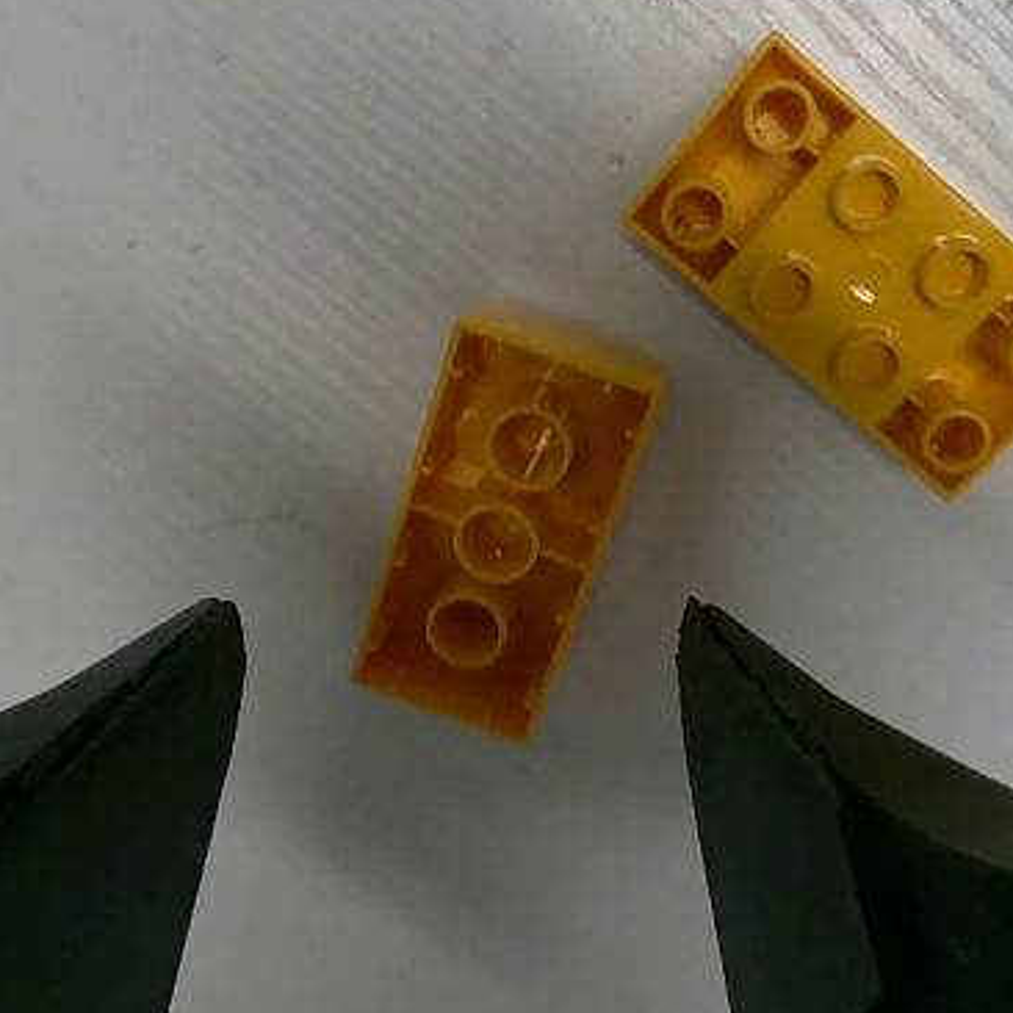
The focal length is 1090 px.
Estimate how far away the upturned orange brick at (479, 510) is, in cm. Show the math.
Real span: about 3.1 cm
Endpoints: (407, 486), (604, 552)
Apparent span = sqrt((604 - 407)^2 + (552 - 486)^2) = 208 px
Distance = focal length * real span / apparent span = 1090 * 3.1 / 208 = 16.2 cm
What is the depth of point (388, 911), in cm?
22.1
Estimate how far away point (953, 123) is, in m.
0.156
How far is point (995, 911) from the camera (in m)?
0.057
